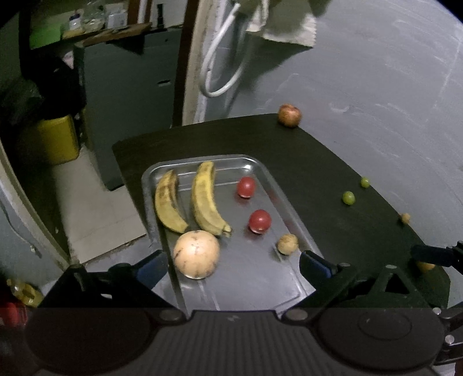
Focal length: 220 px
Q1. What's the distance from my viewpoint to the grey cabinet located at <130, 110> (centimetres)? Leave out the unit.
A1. 91.2

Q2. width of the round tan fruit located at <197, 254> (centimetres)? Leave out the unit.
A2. 4.7

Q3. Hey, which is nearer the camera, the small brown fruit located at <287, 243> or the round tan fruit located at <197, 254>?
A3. round tan fruit

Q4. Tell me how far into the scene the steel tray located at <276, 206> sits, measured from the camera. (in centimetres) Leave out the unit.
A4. 32.8

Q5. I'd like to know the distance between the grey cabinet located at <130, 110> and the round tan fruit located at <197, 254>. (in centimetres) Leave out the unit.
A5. 99.0

